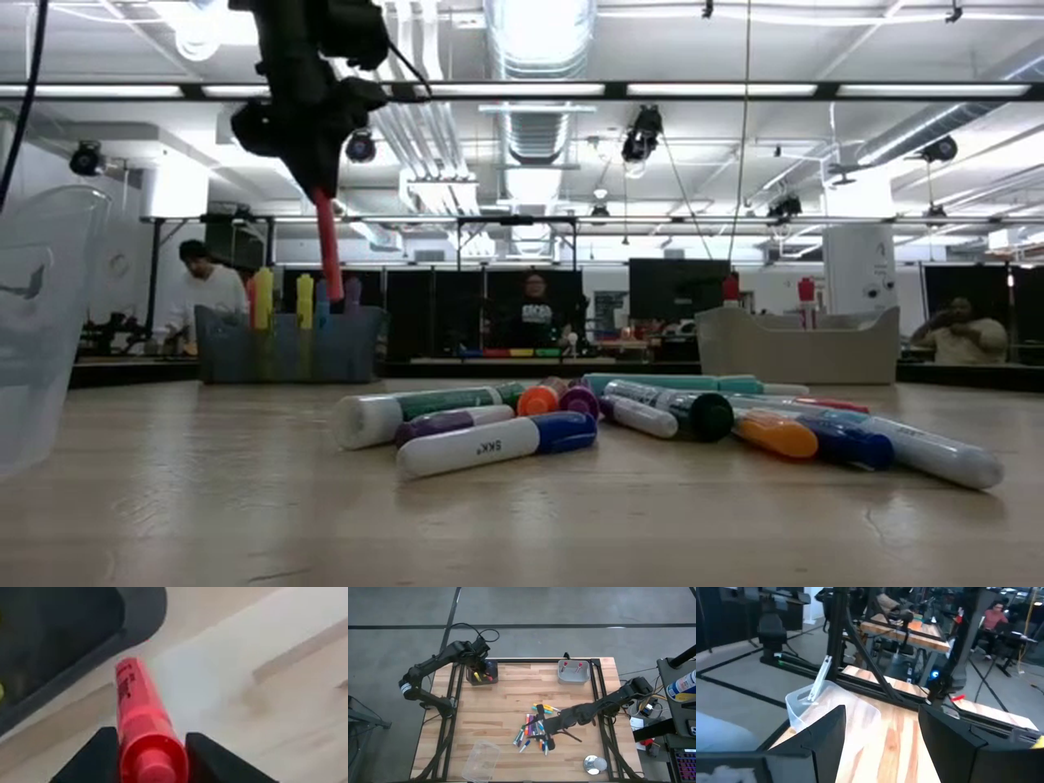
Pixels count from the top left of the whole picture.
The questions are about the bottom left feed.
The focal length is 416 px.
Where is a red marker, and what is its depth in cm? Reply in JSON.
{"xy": [143, 731], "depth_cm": 10.1}
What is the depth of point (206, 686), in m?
0.31
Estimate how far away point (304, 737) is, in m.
0.32
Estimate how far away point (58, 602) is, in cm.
29.1
